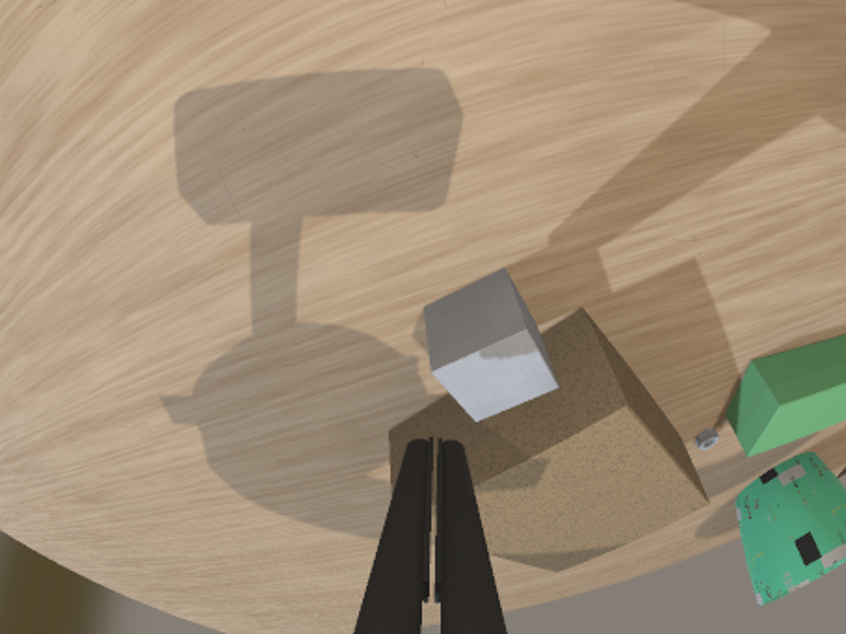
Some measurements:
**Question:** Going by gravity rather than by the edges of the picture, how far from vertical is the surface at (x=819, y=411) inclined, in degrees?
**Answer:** 90

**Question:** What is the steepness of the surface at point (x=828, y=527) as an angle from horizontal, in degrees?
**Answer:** 85

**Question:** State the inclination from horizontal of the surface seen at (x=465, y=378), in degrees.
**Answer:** 0

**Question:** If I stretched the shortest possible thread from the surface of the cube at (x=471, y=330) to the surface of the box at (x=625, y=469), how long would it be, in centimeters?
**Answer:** 0.4

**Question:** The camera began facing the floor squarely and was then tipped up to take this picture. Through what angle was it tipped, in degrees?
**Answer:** 41

